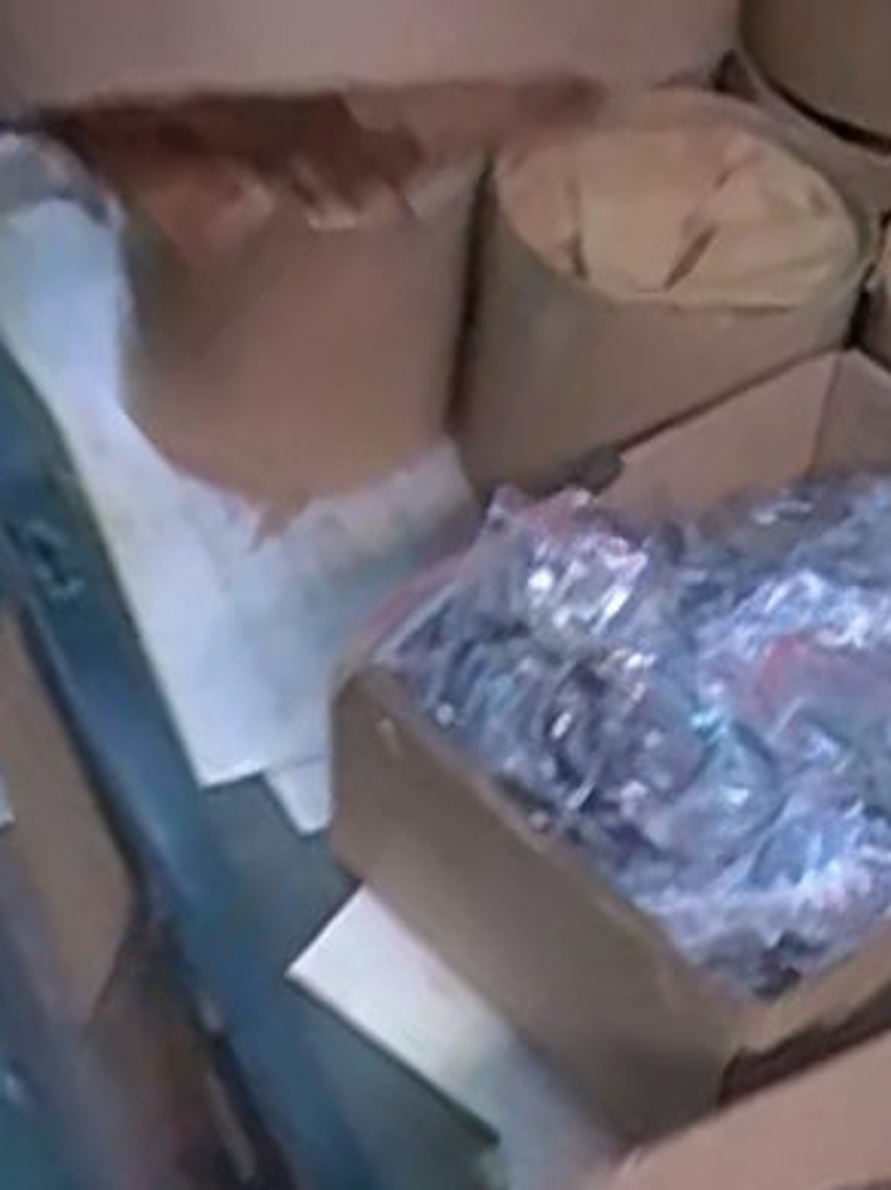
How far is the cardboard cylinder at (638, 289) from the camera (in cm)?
72.4
